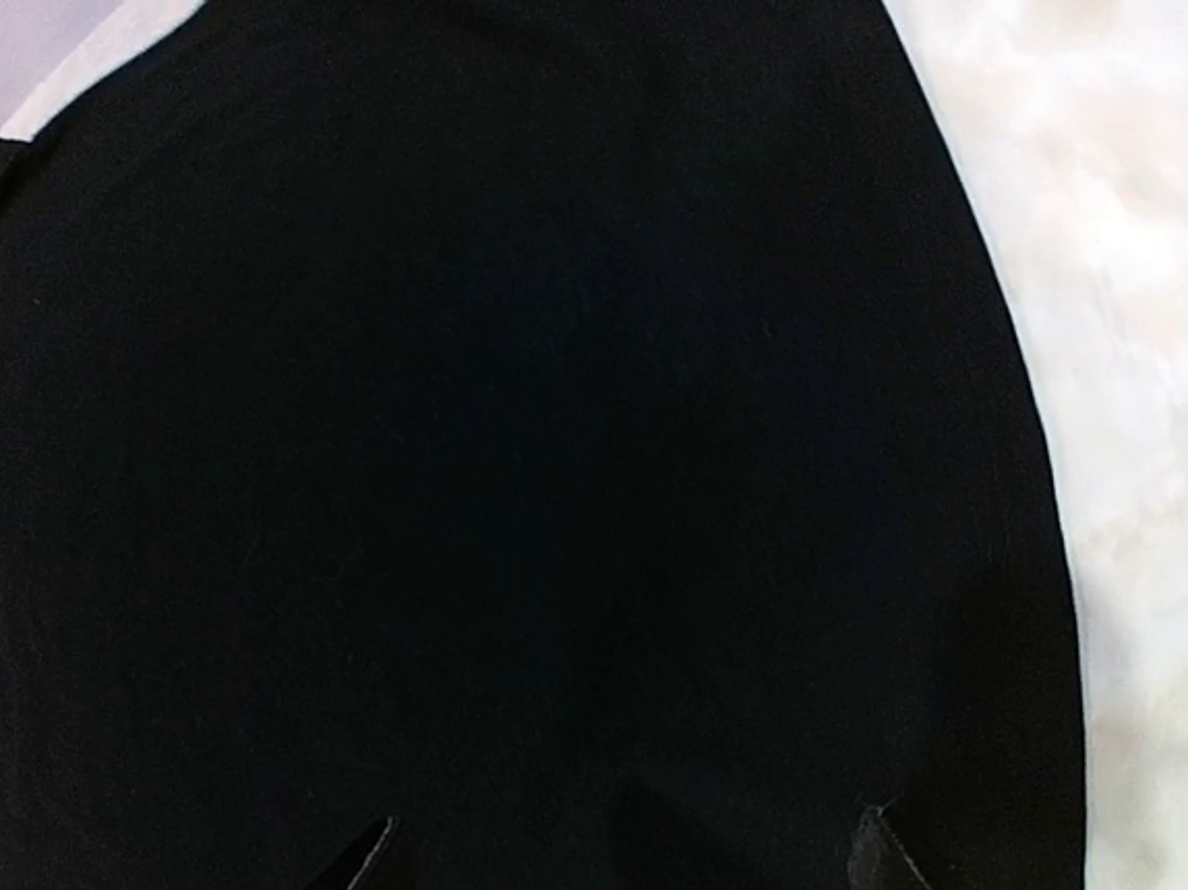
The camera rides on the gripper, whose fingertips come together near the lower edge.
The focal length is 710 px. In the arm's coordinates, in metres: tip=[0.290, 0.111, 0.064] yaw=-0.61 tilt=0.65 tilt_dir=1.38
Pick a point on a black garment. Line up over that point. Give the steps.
Black garment: pixel (501, 433)
Going straight down, the gripper lands at: (708, 773)
Offset right in the image: about -0.049 m
Offset up in the image: about 0.078 m
Image right, in the arm's axes = (cos(yaw), sin(yaw)) = (cos(-0.61), sin(-0.61)) = (0.820, -0.573)
Image up, in the arm's axes = (-sin(yaw), cos(yaw)) = (0.573, 0.820)
Move = offset right * image right + offset up * image up = -0.049 * (0.820, -0.573) + 0.078 * (0.573, 0.820) = (0.005, 0.092) m
Target = tip + move = (0.290, 0.111) + (0.005, 0.092) = (0.295, 0.203) m
Length of the move = sqrt(0.005^2 + 0.092^2) = 0.092 m
Lined up already (within 0.02 m)? 0.092 >= 0.02, so no
